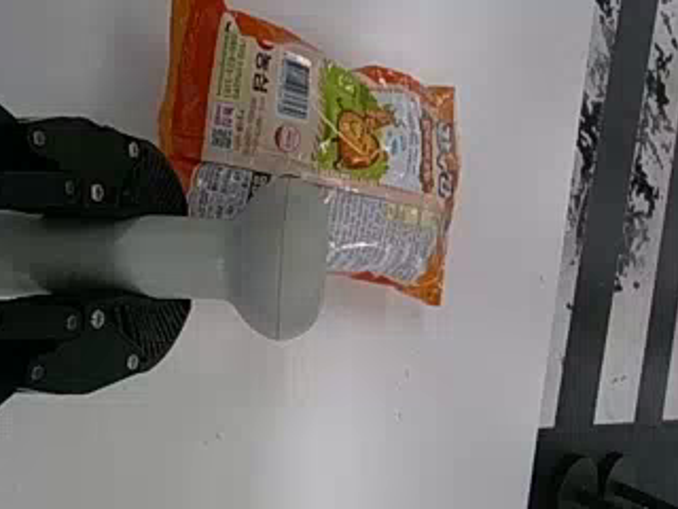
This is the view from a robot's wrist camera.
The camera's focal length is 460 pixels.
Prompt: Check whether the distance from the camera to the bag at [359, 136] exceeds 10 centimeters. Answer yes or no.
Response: Yes

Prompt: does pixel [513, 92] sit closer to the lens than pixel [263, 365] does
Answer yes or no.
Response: No

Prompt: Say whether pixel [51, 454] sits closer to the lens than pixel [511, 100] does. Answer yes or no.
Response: Yes

